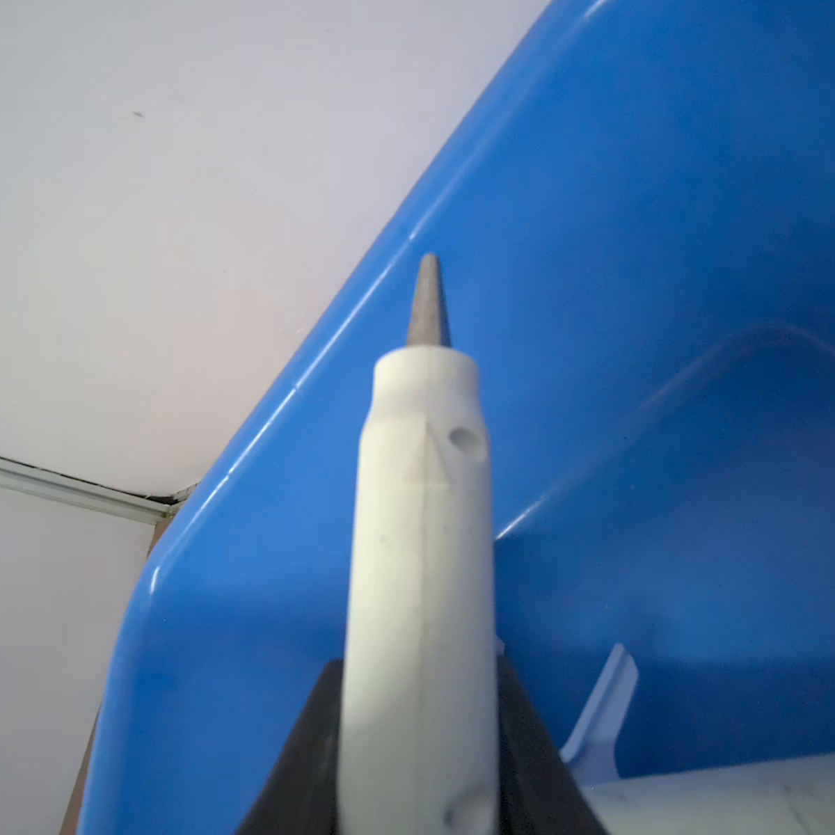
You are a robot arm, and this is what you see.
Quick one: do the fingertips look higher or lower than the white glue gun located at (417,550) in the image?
The fingertips are lower in the image.

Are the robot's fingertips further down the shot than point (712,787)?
No.

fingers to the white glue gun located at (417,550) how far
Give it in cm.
The distance from the fingertips to the white glue gun located at (417,550) is 4.3cm.

